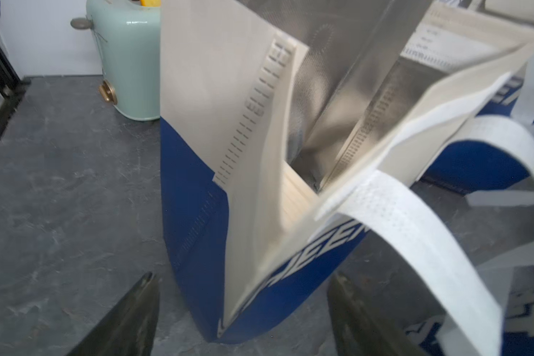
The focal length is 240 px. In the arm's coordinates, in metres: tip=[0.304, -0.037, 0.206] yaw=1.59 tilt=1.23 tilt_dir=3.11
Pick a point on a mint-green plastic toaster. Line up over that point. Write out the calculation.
Mint-green plastic toaster: pixel (121, 22)
Going straight down, the gripper lands at: (215, 343)
Error right in the picture ≈ -0.147 m
Error up in the picture ≈ 0.288 m
Picture right, in the arm's axes = (cos(yaw), sin(yaw)) = (cos(1.59), sin(1.59)) = (-0.019, 1.000)
Picture up, in the arm's axes = (-sin(yaw), cos(yaw)) = (-1.000, -0.019)
Move = error right · picture right + error up · picture up = -0.147 · (-0.019, 1.000) + 0.288 · (-1.000, -0.019) = (-0.285, -0.152) m
New position = tip + move = (0.304, -0.037) + (-0.285, -0.152) = (0.019, -0.189) m
Length of the move = √((-0.285)² + (-0.152)²) = 0.323 m
Lined up already (within 0.02 m)? 0.323 ≥ 0.02, so no
